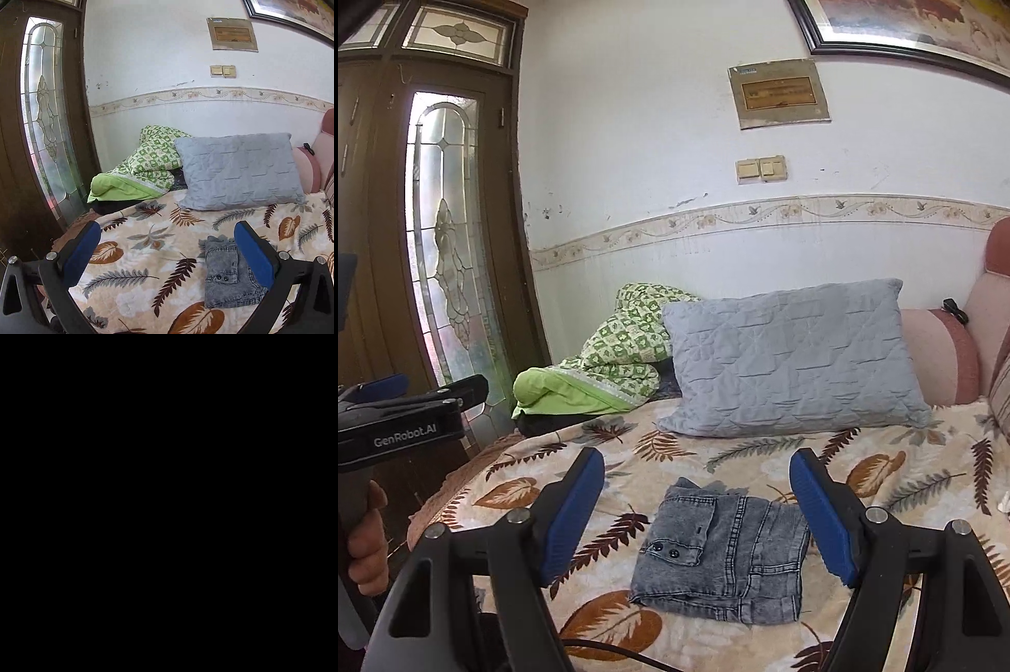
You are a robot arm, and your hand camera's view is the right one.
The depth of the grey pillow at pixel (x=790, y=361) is 70.0 cm.
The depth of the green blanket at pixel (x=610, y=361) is 88.9 cm.
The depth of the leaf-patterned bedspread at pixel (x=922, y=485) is 39.8 cm.
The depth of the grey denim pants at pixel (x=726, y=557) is 33.9 cm.
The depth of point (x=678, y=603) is 28.4 cm.
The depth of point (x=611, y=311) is 134.4 cm.
